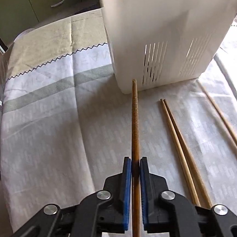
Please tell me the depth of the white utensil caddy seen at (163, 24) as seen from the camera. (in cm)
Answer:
12.8
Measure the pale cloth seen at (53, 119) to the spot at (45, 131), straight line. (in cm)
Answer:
2.2
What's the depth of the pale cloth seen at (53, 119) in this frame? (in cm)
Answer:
23.8
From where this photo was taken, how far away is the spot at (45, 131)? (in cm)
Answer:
23.2
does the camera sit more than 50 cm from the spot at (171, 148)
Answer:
Nope.
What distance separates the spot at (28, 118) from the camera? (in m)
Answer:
0.242
